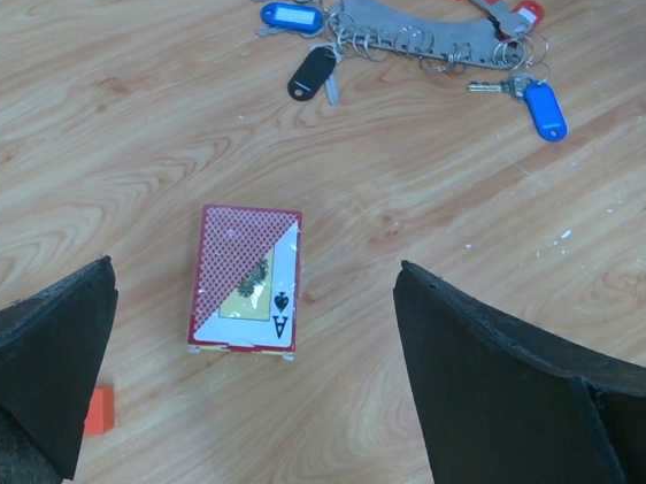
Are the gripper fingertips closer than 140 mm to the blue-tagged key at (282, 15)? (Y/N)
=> N
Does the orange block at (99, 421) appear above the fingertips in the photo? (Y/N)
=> N.
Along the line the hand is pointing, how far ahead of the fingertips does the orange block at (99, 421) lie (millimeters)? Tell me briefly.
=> Close to 6 mm.
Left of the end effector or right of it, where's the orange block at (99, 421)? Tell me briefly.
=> Left for the orange block at (99, 421).
